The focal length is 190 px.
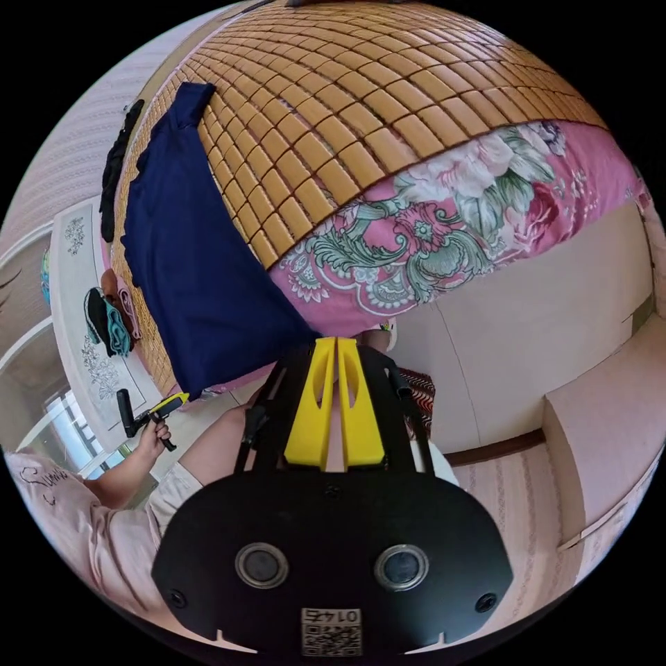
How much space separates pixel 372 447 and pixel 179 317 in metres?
0.42

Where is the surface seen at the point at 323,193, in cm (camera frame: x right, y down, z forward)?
(-0.6, -12.6, 14.0)

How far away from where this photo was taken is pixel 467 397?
693 millimetres

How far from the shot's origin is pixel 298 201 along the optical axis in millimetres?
153

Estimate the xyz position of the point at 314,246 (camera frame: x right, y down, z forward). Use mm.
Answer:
(-15, -88, 169)

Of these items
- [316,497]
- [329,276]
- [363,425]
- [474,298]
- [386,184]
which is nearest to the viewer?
[316,497]

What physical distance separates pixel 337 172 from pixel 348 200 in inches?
1.10

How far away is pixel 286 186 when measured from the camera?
14.8 centimetres

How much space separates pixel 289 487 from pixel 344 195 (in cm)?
18.4

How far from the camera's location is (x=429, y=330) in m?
0.64

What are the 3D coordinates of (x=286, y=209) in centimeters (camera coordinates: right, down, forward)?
(-4.2, -12.5, 15.8)

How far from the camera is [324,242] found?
0.538 ft

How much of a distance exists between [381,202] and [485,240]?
0.09 metres

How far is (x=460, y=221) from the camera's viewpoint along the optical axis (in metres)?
0.11

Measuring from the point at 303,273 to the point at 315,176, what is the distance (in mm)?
93

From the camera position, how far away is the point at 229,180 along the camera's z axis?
6.54 inches

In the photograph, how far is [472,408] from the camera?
709 mm

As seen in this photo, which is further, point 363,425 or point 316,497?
point 363,425

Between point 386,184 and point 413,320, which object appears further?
point 413,320

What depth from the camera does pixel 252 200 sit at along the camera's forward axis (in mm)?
167

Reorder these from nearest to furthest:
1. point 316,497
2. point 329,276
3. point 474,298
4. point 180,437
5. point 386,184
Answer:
point 316,497, point 386,184, point 329,276, point 474,298, point 180,437

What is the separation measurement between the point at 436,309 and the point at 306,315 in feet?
1.80

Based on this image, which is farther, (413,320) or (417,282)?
(413,320)
